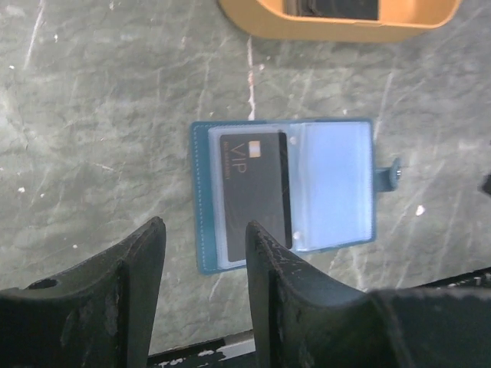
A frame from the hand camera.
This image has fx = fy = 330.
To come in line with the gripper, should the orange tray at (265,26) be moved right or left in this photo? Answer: Left.
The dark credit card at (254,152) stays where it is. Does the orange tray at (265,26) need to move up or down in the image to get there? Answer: Down.
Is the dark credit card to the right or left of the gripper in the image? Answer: Right.
